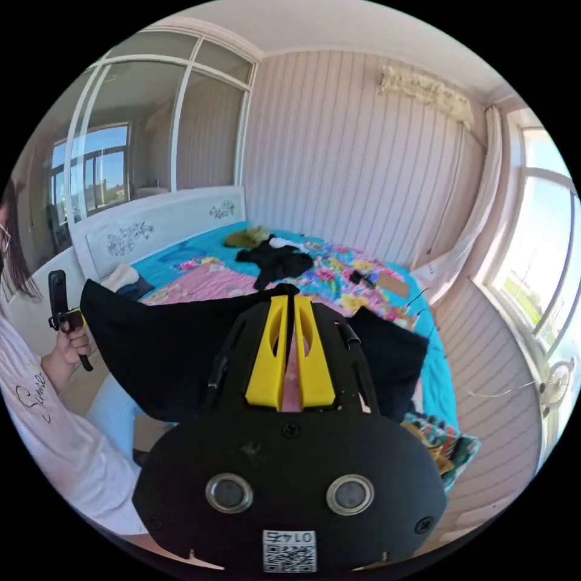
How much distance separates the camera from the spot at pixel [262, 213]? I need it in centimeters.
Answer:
Looks like 205.9 centimeters.
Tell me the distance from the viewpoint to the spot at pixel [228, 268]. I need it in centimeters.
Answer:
Estimated at 122.4 centimeters.
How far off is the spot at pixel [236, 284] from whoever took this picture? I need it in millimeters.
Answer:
1095 millimeters, roughly.
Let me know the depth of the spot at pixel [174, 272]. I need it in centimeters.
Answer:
About 111.2 centimeters.
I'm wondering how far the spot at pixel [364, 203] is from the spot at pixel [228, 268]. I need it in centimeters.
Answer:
~151.8 centimeters
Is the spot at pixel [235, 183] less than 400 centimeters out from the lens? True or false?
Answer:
True.
